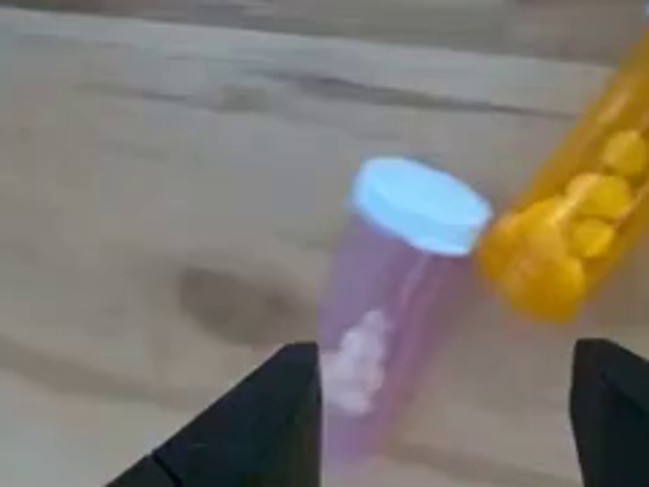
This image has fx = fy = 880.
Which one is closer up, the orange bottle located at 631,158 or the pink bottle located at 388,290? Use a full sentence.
When the orange bottle located at 631,158 and the pink bottle located at 388,290 are compared by distance to the camera, the closer is the orange bottle.
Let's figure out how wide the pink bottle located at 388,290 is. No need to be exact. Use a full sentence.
A grasp on the pink bottle located at 388,290 requires a jaw opening of about 3 cm.
